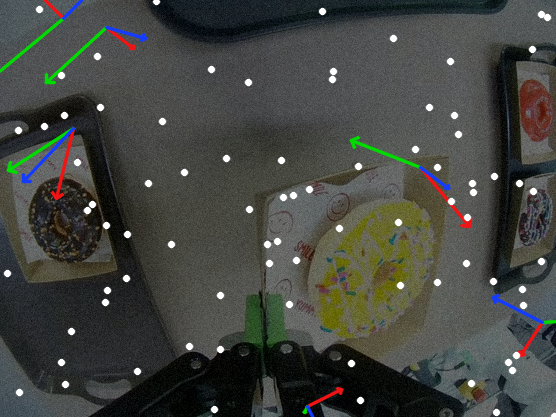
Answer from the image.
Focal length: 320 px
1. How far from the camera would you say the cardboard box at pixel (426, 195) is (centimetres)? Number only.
18.9
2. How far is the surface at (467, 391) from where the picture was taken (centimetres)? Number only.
73.3
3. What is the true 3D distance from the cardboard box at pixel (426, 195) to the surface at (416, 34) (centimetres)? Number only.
24.4
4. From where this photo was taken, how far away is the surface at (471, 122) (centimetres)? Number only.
35.1
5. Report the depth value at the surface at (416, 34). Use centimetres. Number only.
30.6
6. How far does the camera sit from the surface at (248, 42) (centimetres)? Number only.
28.8
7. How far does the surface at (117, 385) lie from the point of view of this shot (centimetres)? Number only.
38.4
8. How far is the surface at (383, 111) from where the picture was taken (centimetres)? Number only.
33.1
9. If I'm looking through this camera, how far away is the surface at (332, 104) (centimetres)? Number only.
32.0
